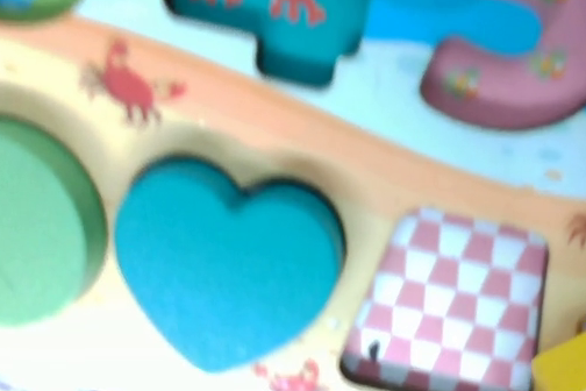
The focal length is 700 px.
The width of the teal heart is 3.2 cm.
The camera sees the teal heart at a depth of 10.3 cm.
